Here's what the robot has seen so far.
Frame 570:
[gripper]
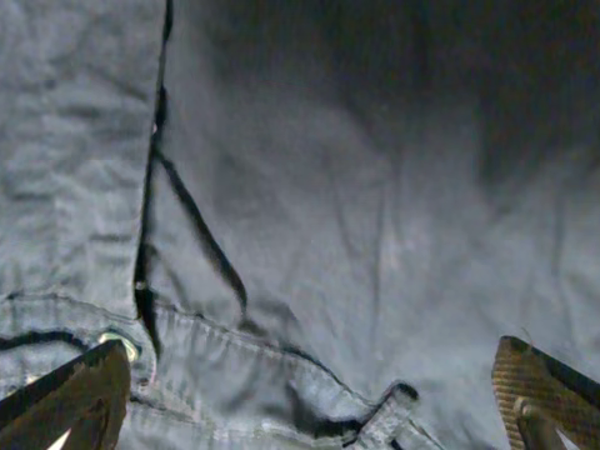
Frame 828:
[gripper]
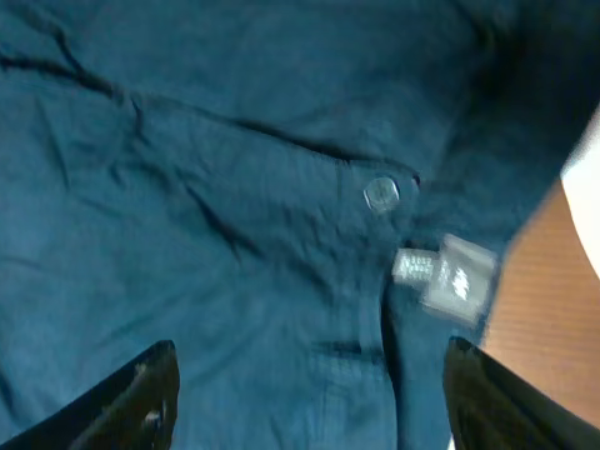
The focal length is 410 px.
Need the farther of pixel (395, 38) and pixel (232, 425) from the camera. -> The more distant is pixel (232, 425).
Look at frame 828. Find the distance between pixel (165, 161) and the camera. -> Pixel (165, 161) sits about 10.6 in away.
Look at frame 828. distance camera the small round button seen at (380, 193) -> The camera is 9.0 in from the small round button seen at (380, 193).
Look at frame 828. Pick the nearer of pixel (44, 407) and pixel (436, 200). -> The nearer one is pixel (436, 200).
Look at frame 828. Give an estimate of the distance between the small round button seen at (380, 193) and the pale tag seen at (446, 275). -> approx 2.3 in
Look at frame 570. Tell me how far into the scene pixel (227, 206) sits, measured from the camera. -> It's about 5.6 in away.
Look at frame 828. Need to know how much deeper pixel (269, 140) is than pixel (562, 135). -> Roughly 2.0 in.
